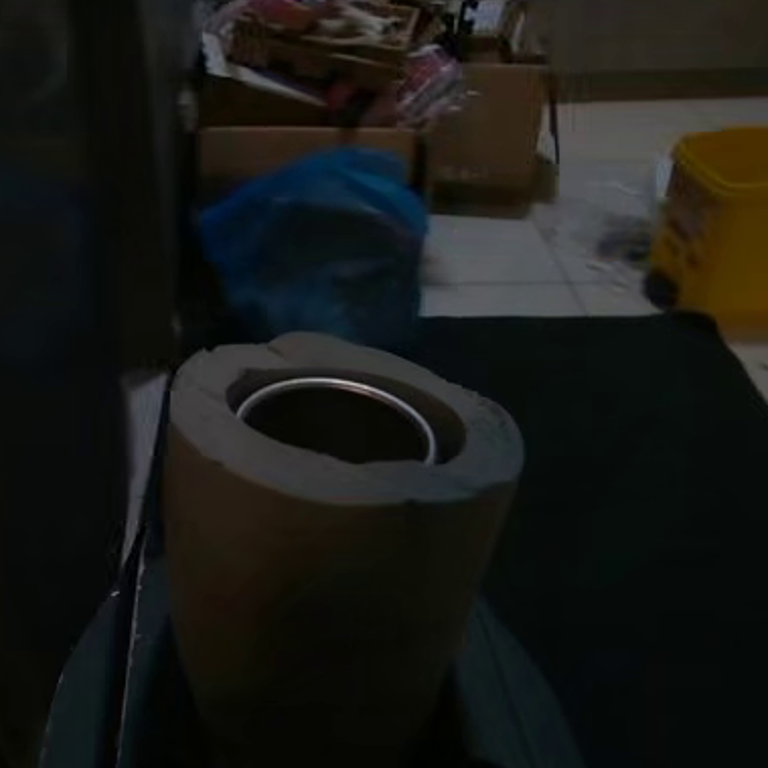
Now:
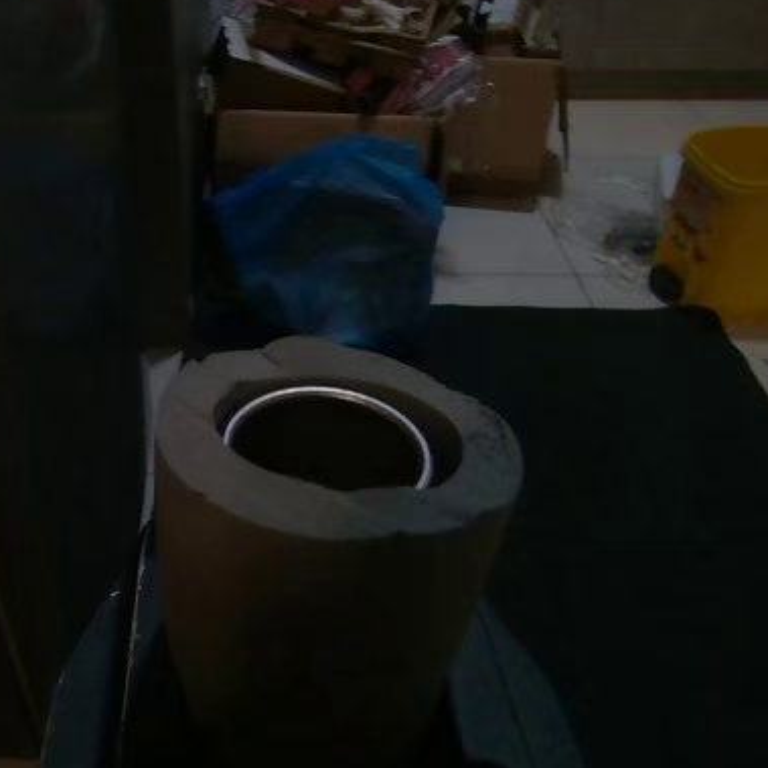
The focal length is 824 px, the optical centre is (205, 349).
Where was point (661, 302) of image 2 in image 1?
[656, 309]
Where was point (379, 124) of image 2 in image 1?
[361, 137]
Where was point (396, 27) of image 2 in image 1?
[375, 38]
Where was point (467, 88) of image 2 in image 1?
[450, 97]
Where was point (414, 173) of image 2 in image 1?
[397, 185]
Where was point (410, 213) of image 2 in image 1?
[393, 226]
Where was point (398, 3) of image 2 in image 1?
[379, 13]
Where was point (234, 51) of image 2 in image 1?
[212, 68]
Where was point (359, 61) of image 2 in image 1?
[340, 74]
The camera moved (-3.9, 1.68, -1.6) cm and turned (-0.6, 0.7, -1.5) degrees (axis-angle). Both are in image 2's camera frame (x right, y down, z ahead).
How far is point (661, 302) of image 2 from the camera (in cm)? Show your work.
Same point in image 1: (656, 309)
Lens distortion: small
Without the rotation = (656, 309) rotated by (0.6, -0.7, 1.5) degrees = (644, 312)
Shift in x = 644 - 661 = -17 px
Pixels from centre = 644 - 205 = 439 px
Depth = (focal length * move right - pixels from centre * move ahead) / shift = (824 * (-3.9) - 439 * (-1.6)) / (-17) = (-3213.6 - (-702.4)) / (-17) = -2511.2 / (-17) = 147.7 cm
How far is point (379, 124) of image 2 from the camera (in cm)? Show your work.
Same point in image 1: (361, 137)
Lens distortion: small
Without the rotation = (361, 137) rotated by (0.6, -0.7, 1.5) degrees = (357, 132)
Shift in x = 357 - 379 = -22 px
Pixels from centre = 357 - 205 = 152 px
Depth = (focal length * move right - pixels from centre * move ahead) / shift = (824 * (-3.9) - 152 * (-1.6)) / (-22) = (-3213.6 - (-243.2)) / (-22) = -2970.4 / (-22) = 135.0 cm
